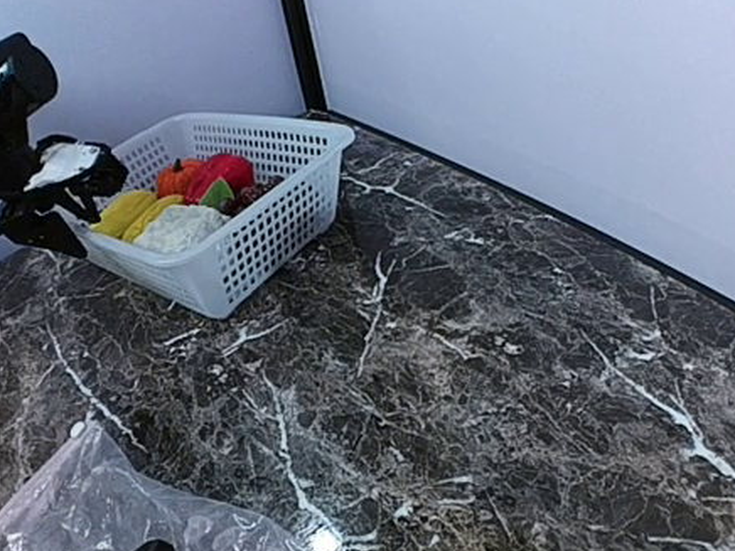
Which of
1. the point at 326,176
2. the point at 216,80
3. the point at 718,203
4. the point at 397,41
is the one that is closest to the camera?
the point at 718,203

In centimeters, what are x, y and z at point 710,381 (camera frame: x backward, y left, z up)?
(-38.2, -26.1, -8.1)

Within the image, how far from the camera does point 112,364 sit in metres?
0.53

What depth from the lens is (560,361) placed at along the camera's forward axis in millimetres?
433

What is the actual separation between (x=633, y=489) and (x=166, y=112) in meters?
0.87

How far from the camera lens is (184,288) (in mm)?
518

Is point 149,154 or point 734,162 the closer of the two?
point 734,162

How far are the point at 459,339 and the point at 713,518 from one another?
0.25 metres

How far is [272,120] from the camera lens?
26.26 inches

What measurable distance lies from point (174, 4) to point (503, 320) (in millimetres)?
729

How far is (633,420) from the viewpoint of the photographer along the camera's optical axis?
37.3 centimetres

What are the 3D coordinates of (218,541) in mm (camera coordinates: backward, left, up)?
(-358, 104, -180)

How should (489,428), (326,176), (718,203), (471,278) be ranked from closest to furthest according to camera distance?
(489,428) → (718,203) → (471,278) → (326,176)

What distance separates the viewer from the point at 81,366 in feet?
1.77

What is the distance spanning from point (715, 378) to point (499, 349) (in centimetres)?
17.6

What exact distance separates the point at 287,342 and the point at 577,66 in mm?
379

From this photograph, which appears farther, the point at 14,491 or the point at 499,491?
the point at 14,491

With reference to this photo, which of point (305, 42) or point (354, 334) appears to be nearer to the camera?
point (354, 334)

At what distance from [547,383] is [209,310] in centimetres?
31.4

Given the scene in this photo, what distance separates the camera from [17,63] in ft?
1.25

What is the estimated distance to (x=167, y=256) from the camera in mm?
482

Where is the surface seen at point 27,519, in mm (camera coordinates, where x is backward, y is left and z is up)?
(-381, 276, -191)

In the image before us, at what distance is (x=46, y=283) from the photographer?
2.261 feet
